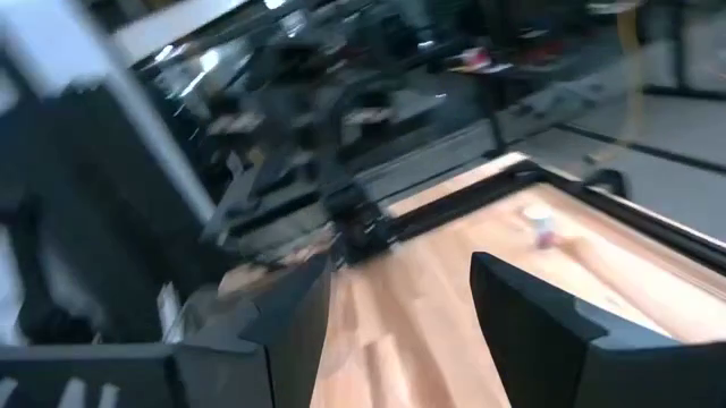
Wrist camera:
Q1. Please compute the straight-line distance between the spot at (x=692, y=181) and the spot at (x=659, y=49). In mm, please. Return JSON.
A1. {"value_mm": 2452}

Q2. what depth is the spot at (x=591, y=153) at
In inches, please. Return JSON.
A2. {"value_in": 99.0}

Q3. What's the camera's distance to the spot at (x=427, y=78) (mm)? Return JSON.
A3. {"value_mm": 3495}

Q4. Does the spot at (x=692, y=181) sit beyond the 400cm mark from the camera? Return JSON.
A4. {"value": false}

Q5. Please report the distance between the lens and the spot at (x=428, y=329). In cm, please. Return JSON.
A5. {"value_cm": 49.2}

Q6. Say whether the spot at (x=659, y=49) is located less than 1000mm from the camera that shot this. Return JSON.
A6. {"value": false}

